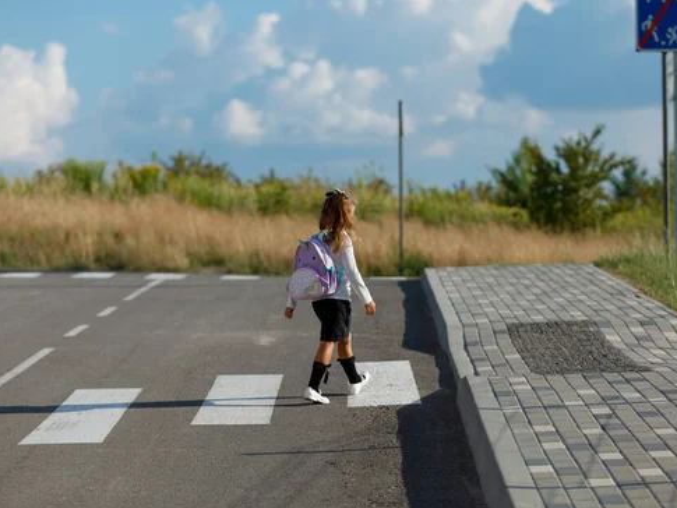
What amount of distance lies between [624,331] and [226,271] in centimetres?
1207

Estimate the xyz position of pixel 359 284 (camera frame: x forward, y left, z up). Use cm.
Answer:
(943, -17, -24)

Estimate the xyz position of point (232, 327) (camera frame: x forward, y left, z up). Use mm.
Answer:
(13970, 1253, -866)

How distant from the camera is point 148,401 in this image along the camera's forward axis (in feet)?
31.7

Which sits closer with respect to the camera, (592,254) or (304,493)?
(304,493)

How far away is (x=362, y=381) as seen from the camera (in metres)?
9.94

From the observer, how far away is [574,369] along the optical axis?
9.30m

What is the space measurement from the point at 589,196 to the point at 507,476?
24.9 m

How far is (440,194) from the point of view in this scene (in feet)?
110

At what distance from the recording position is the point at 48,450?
8.02 metres

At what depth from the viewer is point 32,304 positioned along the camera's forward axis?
16.6m

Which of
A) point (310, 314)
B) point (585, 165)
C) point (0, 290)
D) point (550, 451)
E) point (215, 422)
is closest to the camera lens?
point (550, 451)

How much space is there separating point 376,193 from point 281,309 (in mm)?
18459

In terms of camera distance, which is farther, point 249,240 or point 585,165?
point 585,165

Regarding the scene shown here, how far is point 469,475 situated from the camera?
7079 mm

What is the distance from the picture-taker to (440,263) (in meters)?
21.8

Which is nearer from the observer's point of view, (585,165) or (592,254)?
(592,254)

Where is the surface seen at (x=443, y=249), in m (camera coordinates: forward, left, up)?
(22.27, -1.97, 0.09)

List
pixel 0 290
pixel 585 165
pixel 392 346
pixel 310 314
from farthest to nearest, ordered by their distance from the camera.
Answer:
pixel 585 165 → pixel 0 290 → pixel 310 314 → pixel 392 346

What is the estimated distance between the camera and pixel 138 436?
27.6 ft

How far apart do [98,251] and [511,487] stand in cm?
1863

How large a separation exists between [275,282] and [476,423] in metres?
11.9

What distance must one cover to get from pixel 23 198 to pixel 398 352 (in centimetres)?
1884
